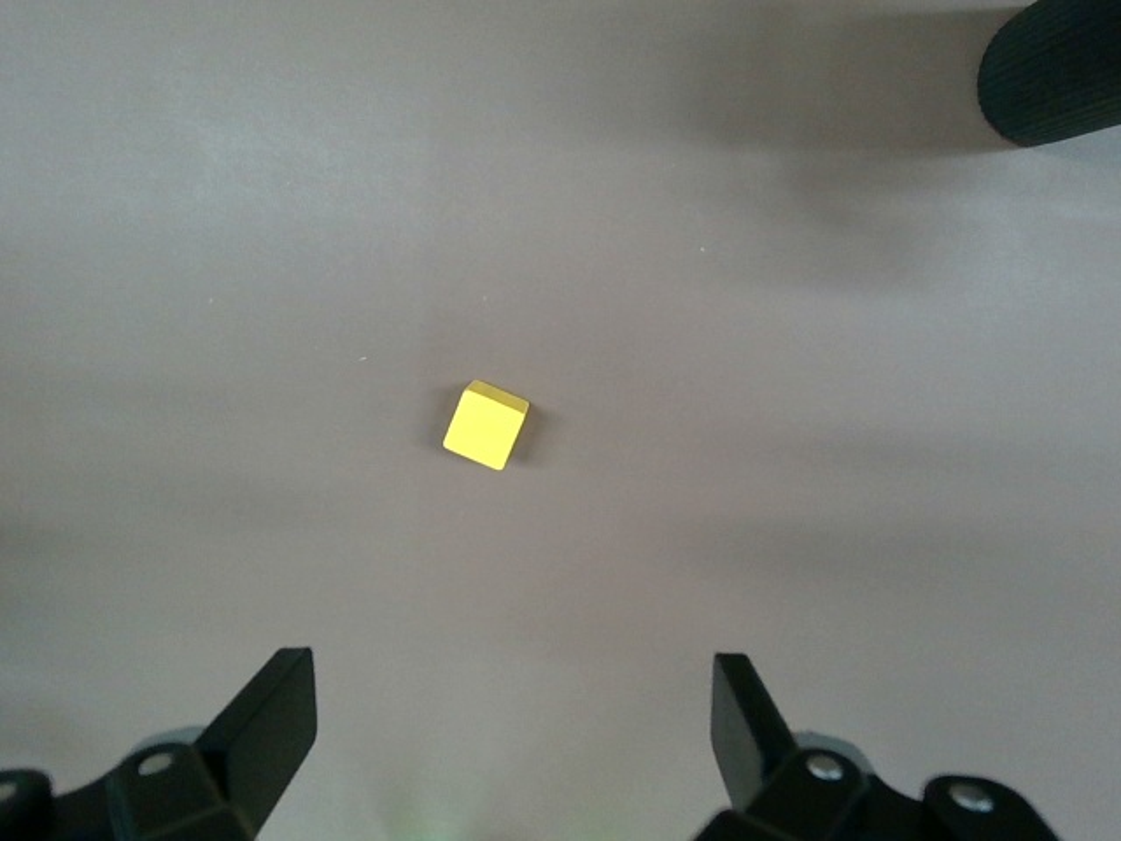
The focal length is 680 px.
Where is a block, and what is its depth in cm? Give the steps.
Pixel: (486, 426)
Opposite edges: (455, 412), (519, 439)
Apparent size = √((519 − 455)² + (439 − 412)²) = 69 px
Actual size ≈ 5.3 cm
Depth = focal length × actual size / apparent size = 680 × 5.3 / 69 = 52.2 cm
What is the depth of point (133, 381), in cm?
56.7
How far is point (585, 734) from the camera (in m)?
0.63
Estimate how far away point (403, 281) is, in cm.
54.1
